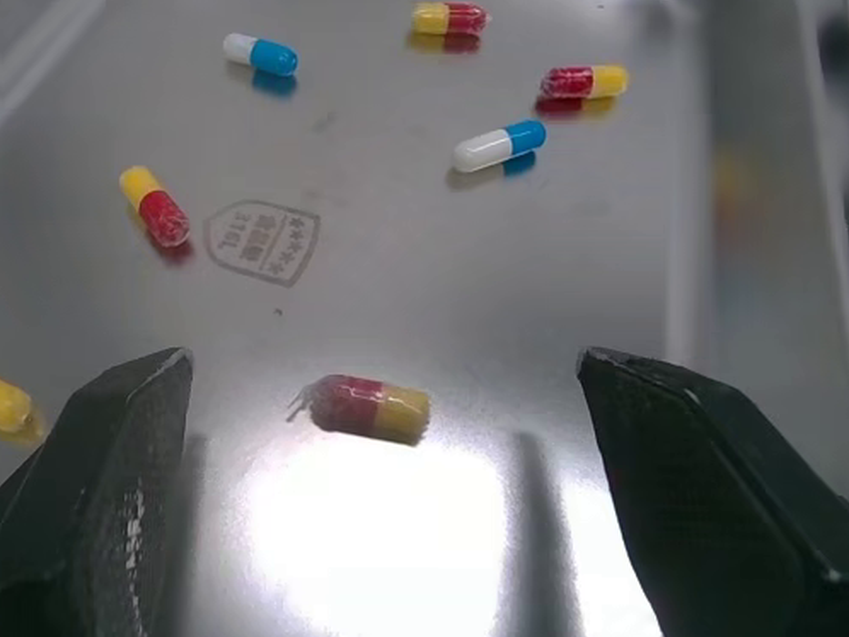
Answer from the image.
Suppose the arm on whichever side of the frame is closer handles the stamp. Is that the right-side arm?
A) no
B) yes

A

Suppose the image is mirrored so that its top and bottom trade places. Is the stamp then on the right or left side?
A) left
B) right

A

